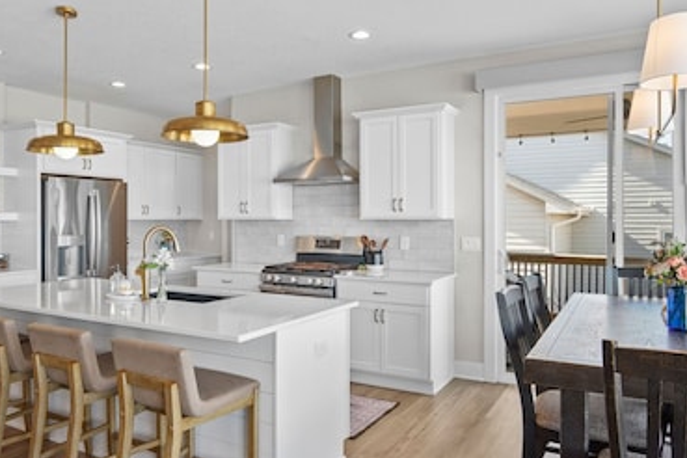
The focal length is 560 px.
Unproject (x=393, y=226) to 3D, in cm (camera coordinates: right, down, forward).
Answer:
(45, -3, 505)

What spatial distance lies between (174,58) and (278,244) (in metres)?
2.03

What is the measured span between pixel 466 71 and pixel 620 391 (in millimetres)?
3594

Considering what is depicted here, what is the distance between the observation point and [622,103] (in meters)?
4.19

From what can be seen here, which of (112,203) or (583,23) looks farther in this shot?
(112,203)

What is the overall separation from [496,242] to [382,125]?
4.46 ft

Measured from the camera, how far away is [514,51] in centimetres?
445

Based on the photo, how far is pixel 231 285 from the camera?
207 inches

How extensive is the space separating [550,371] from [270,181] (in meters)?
3.91

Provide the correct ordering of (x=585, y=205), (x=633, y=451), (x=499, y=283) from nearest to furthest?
(x=633, y=451) < (x=499, y=283) < (x=585, y=205)

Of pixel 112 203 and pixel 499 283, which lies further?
pixel 112 203

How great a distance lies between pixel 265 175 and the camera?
5400 mm

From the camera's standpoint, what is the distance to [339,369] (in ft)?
9.62

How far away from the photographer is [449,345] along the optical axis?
4.62 m

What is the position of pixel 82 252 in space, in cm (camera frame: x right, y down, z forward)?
(-250, 22, 533)

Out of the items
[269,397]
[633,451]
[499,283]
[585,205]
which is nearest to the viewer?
[633,451]

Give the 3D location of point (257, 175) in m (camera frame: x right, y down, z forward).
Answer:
(-0.84, -0.52, 5.45)

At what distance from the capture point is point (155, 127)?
7067 millimetres

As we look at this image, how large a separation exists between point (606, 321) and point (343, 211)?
10.1ft

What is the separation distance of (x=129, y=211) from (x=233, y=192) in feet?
4.19

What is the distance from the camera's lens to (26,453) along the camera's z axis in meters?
3.12

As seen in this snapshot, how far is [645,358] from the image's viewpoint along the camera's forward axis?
1.45 meters
